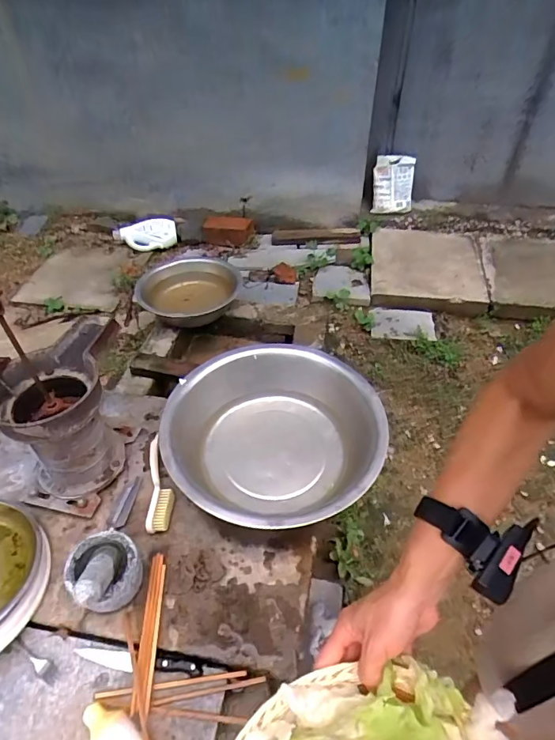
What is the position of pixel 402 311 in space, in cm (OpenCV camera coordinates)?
(57.1, -26.6, 208.7)

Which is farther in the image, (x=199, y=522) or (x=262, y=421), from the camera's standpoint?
(x=262, y=421)

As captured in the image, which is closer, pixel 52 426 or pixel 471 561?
pixel 471 561

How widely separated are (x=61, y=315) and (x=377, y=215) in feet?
5.757

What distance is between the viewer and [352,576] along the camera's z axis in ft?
4.138

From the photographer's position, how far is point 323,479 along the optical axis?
94.6cm

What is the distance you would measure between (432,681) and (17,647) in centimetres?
69.6

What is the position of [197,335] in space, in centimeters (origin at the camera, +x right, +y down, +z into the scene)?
(-32.3, -13.9, 183.5)

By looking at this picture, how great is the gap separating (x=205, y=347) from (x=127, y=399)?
77.6 centimetres

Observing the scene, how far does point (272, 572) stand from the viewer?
824mm

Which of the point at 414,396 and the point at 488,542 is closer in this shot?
the point at 488,542

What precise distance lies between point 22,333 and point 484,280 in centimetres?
211.6

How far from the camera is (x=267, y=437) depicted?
103.2cm

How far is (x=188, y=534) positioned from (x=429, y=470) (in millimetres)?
965

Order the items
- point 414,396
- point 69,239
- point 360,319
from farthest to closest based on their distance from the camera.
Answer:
point 69,239 → point 360,319 → point 414,396

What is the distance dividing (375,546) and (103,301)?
1.670 meters

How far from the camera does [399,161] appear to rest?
245.4cm

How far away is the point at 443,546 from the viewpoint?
423 millimetres

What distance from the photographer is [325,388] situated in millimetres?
1053

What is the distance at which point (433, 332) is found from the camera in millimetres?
2003

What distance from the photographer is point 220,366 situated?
1044 mm

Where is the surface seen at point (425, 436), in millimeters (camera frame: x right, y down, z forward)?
(545, 243, 1674)

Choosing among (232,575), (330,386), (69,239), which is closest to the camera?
(232,575)
